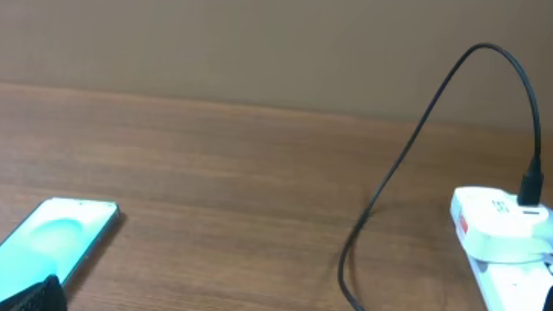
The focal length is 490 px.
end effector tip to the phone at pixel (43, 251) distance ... 33.8 centimeters
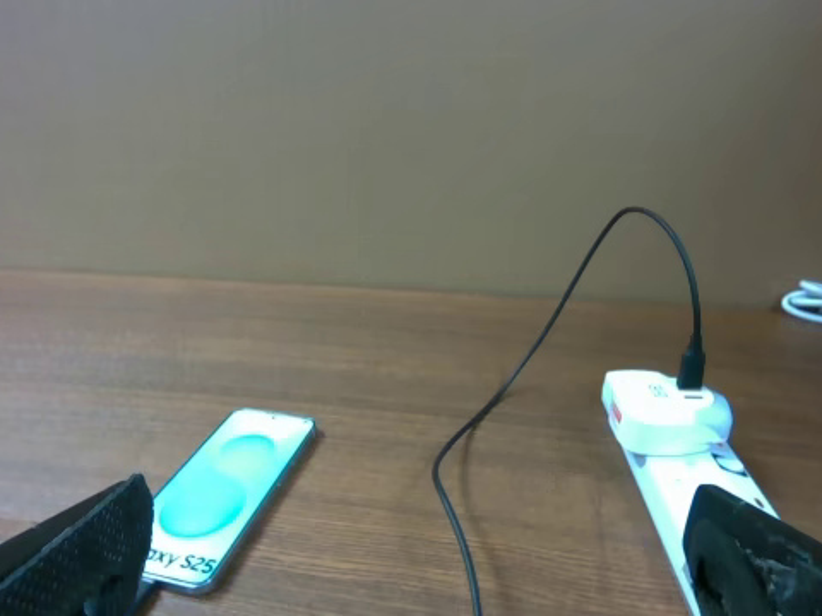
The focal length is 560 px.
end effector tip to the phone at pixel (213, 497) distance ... 28.8 centimeters
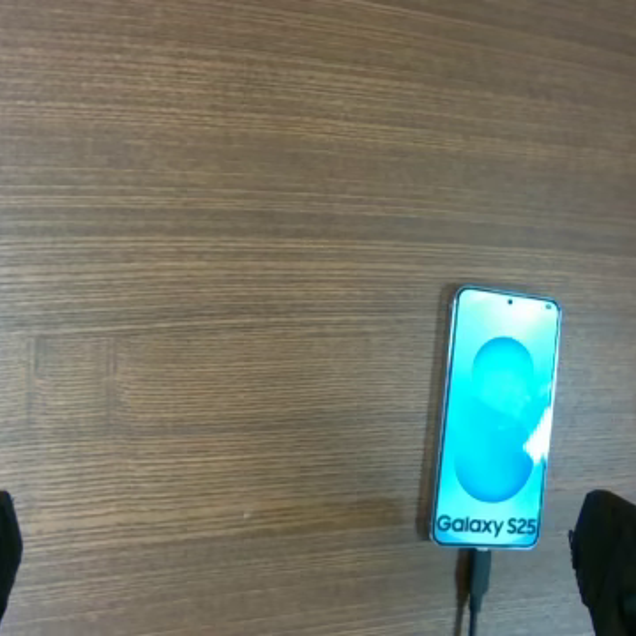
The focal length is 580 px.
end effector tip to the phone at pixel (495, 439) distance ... 26.0 centimeters
